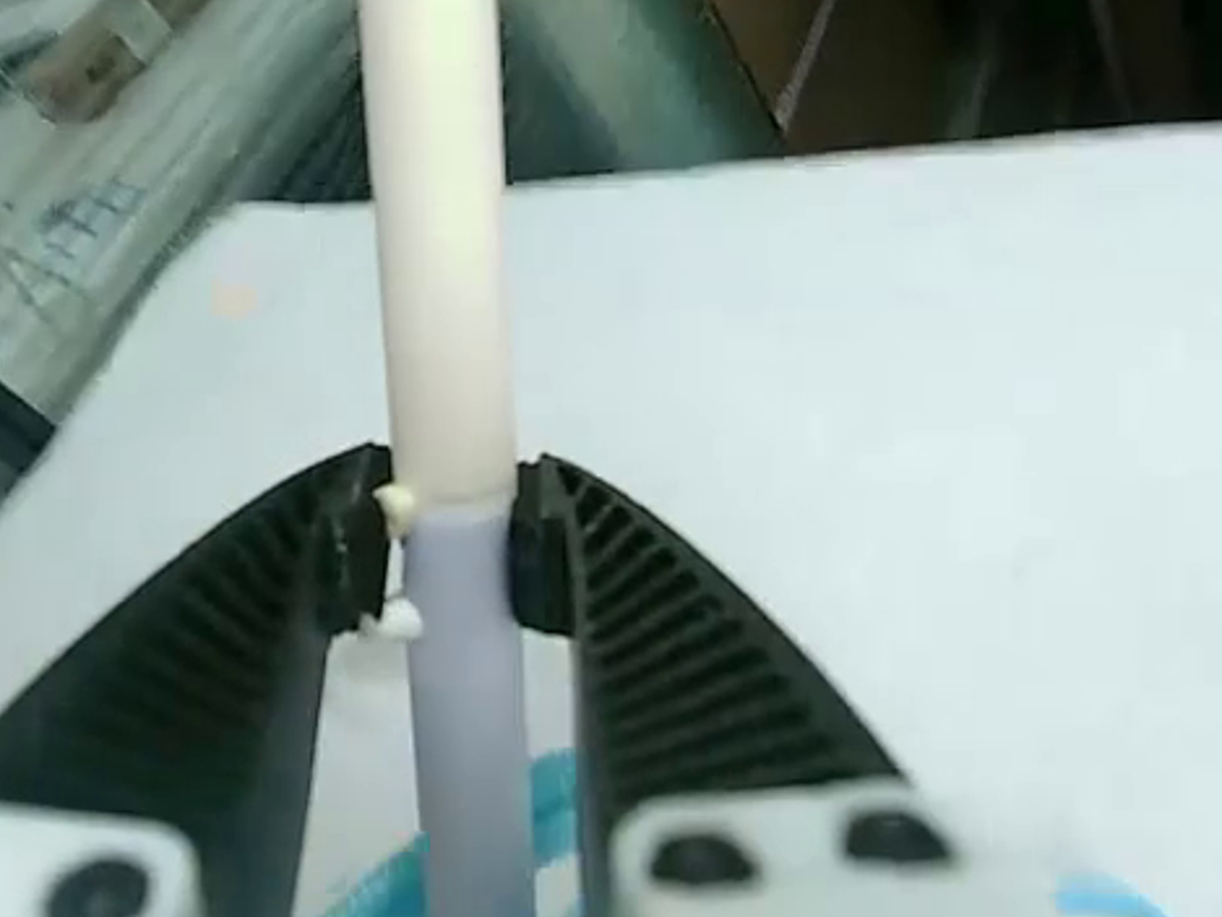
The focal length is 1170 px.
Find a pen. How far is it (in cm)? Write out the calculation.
Position in the image: (428, 157)
Edge pixels: (385, 357), (508, 351)
Size in the image = sqrt((508 - 385)^2 + (357 - 351)^2) = 123 px
True size ≈ 1.3 cm
Depth = focal length * true size / size in the image = 1170 * 1.3 / 123 = 12.4 cm
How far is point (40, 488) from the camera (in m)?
0.644
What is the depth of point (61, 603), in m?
0.565
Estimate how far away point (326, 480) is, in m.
0.124
